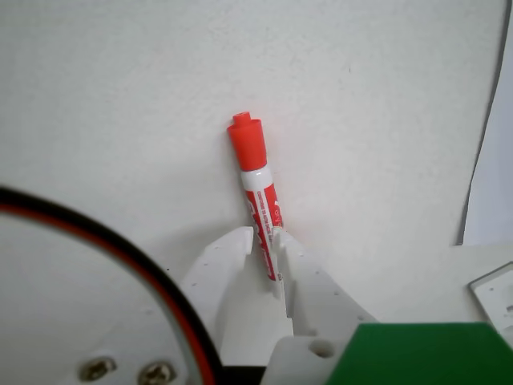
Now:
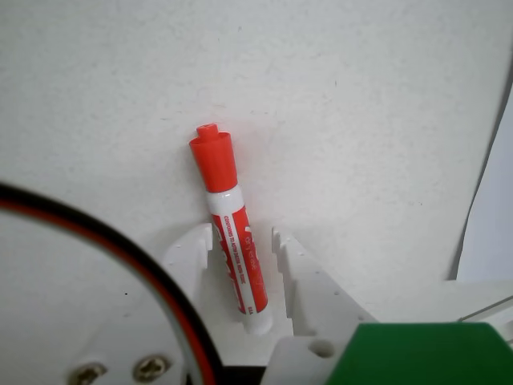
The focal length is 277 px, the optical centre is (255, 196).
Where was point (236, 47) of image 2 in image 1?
[265, 45]
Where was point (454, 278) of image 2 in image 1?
[461, 243]
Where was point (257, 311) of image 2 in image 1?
[283, 280]
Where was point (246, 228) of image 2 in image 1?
[275, 203]
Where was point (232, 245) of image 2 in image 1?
[264, 217]
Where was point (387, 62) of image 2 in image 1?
[393, 51]
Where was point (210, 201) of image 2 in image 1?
[244, 179]
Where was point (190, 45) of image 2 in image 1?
[226, 45]
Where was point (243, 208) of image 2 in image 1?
[272, 185]
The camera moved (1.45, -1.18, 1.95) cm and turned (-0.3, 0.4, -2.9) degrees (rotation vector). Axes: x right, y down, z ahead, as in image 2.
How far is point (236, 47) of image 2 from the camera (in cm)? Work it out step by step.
Same point in image 1: (265, 45)
Lens distortion: small
Without the rotation = (265, 45) rotated by (0.3, -0.4, 2.9) degrees = (271, 44)
Disparity in x = 271 − 236 = 35 px
Pixels from centre = 271 − 255 = 16 px
Depth = (focal length × move right − pixels from centre × move ahead) / disparity = (277 × 1.45 − 16 × 1.95) / 35 = (401.65 − 31.2) / 35 = 370.45 / 35 = 10.6 cm
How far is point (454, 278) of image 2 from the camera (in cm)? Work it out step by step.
Same point in image 1: (461, 243)
Lens distortion: small
Without the rotation = (461, 243) rotated by (0.3, -0.4, 2.9) degrees = (455, 252)
Disparity in y = 252 − 278 = -26 px
Pixels from centre = 252 − 196 = 56 px
Depth = (focal length × move down − pixels from centre × move ahead) / disparity = (277 × (-1.18) − 56 × 1.95) / (-26) = (-326.86 − 109.2) / (-26) = -436.06 / (-26) = 16.8 cm
